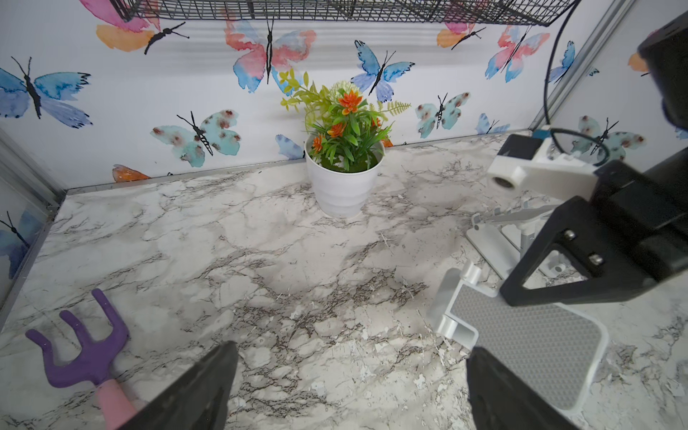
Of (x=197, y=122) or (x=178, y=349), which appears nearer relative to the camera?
(x=178, y=349)

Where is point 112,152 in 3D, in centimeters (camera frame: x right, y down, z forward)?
(-42.1, -11.2, 43.2)

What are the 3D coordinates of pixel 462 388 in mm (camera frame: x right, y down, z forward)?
(145, 200, 303)

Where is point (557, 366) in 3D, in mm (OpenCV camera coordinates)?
(139, 91, 159)

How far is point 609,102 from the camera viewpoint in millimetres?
601

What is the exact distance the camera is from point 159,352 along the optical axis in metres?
0.297

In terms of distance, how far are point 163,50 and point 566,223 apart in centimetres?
52.8

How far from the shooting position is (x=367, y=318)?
1.129 feet

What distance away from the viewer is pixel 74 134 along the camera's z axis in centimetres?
39.5

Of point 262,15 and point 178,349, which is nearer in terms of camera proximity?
point 178,349

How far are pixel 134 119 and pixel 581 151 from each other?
41.07 inches

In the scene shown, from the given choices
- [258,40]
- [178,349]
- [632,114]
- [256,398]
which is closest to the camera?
[256,398]

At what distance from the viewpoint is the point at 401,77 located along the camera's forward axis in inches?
20.19

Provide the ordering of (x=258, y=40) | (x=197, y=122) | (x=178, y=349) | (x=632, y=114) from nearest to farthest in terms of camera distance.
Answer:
(x=178, y=349) → (x=258, y=40) → (x=197, y=122) → (x=632, y=114)

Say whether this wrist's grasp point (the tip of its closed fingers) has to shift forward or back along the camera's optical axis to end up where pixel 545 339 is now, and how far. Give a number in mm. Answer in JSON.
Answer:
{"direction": "forward", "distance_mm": 71}

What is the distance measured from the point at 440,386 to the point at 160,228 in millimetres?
476

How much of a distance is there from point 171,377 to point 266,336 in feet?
0.360

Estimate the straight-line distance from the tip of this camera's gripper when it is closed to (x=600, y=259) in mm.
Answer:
169

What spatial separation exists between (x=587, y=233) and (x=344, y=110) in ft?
0.854

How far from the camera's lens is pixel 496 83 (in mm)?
603

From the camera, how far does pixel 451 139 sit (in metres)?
0.658

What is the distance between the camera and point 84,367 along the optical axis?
0.275m

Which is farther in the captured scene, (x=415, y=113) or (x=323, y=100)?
(x=415, y=113)

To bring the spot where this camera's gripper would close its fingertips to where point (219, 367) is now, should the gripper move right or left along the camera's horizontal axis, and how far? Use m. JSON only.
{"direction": "left", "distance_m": 0.044}

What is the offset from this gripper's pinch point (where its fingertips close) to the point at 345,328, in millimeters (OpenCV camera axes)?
(-3, 91, 238)

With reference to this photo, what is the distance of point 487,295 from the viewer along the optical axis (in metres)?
0.194

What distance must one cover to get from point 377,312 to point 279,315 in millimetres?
139
